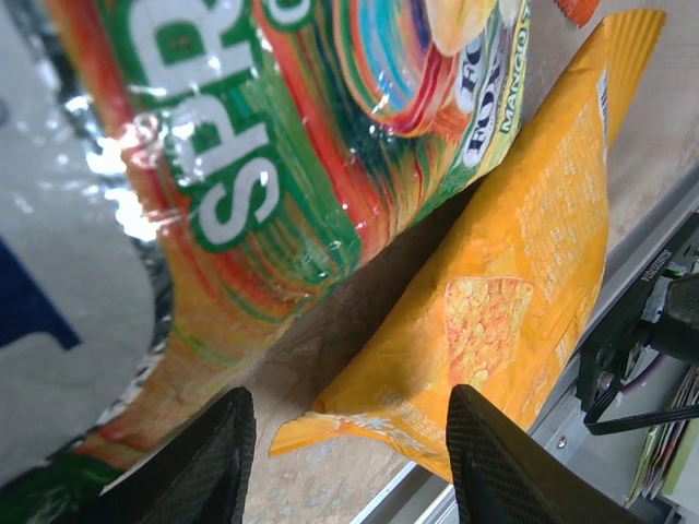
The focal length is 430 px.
### Work out how far the green-and-orange packet at <251, 198> is from the camera's viewpoint. (Unit: millimetres)
about 45mm

### Work out how far pixel <265, 435> is from the camera's viewpoint. (Unit: millimetres)
about 113mm

### Work out how far pixel <521, 451> is from the camera's viewpoint. (Unit: millimetres)
about 66mm

### Work out how far pixel <630, 250> is from the camera's viewpoint. (Unit: millimetres)
about 278mm

### Work out how far pixel <559, 20> is from the camera's viewpoint. (Unit: millimetres)
about 140mm

### Work out how far pixel <632, 335> is from the camera's viewpoint. (Unit: millimetres)
about 298mm

### Looking at this photo, is pixel <585, 361> farther from the camera than pixel <446, 108>? (yes/no)
yes

### Please estimate how far pixel <446, 108> lies from the green-and-orange packet at <251, 198>. (Unit: millimetres)
about 38mm

